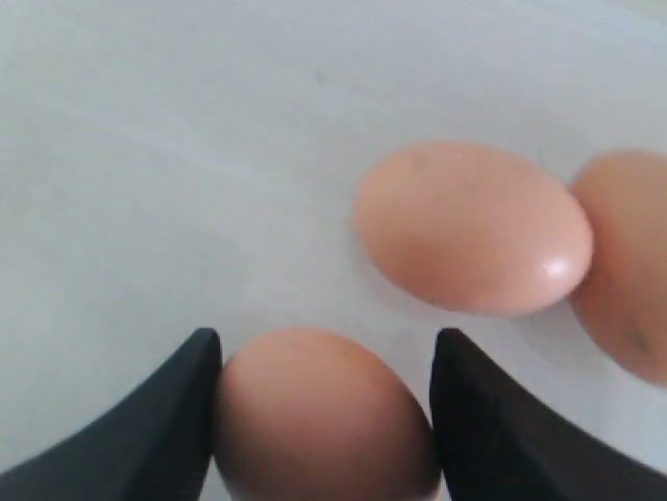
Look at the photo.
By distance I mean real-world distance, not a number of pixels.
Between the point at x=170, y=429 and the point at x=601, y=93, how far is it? 16.3 centimeters
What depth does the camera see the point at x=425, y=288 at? 11.7 centimeters
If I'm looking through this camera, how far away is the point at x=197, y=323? 14.9 centimeters
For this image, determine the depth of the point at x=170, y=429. 8.1 centimeters
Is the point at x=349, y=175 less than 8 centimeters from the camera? no
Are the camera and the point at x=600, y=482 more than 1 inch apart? yes
